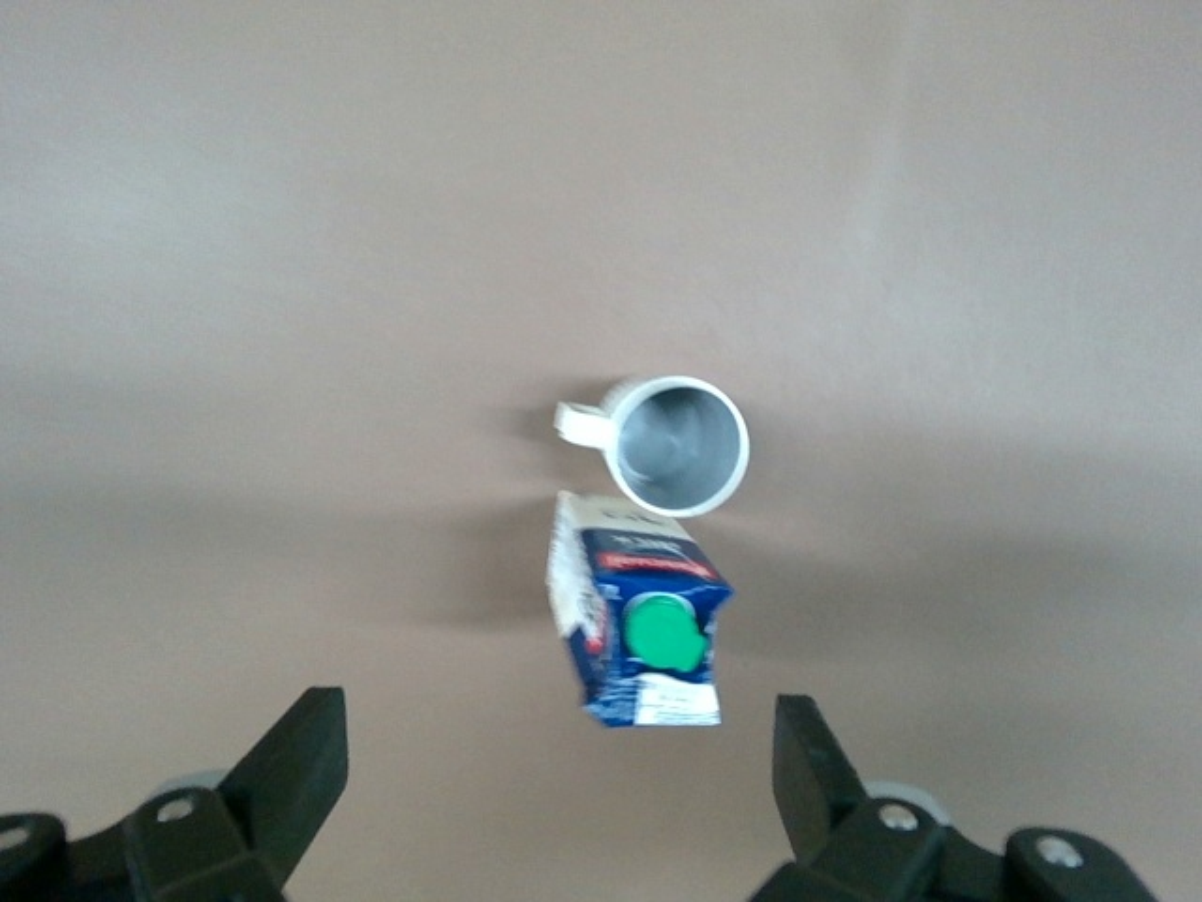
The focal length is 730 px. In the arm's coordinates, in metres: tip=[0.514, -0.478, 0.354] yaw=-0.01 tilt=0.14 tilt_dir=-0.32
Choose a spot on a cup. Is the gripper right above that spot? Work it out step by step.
Cup: at (669, 436)
Spot straight below the gripper: (527, 484)
Offset right in the image ≈ 0.102 m
Offset up in the image ≈ 0.031 m
Image right, in the arm's axes = (cos(yaw), sin(yaw)) = (cos(-0.01), sin(-0.01)) = (1.000, -0.010)
Image up, in the arm's axes = (-sin(yaw), cos(yaw)) = (0.010, 1.000)
Move = offset right × image right + offset up × image up = 0.102 × (1.000, -0.010) + 0.031 × (0.010, 1.000) = (0.102, 0.030) m
Target = tip + move = (0.514, -0.478) + (0.102, 0.030) = (0.616, -0.448) m
Distance to move = √(0.102² + 0.030²) = 0.106 m
Lined up (within 0.02 m)? 0.106 ≥ 0.02, so no
